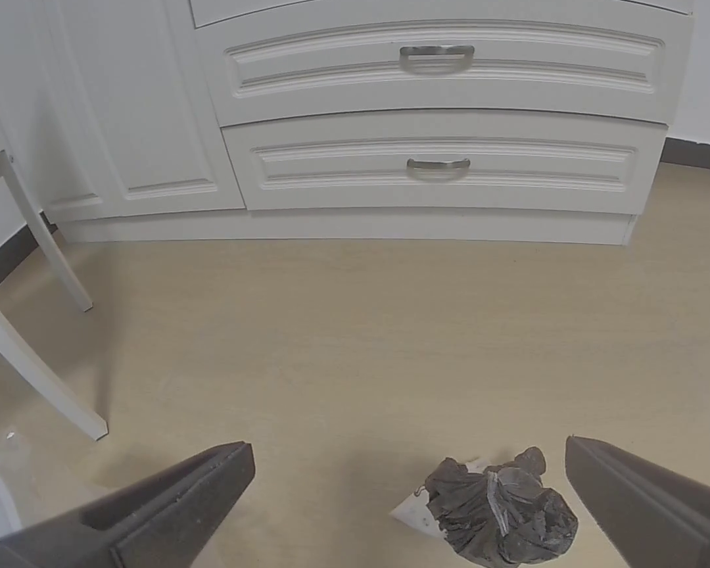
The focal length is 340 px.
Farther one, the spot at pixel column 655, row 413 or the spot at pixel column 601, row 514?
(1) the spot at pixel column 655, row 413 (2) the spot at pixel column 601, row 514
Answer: 1
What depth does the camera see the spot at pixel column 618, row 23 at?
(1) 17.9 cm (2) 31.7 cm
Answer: 2
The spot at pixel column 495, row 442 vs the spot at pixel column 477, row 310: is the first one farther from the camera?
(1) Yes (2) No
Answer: 2
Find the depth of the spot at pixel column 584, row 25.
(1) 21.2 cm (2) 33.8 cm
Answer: 2
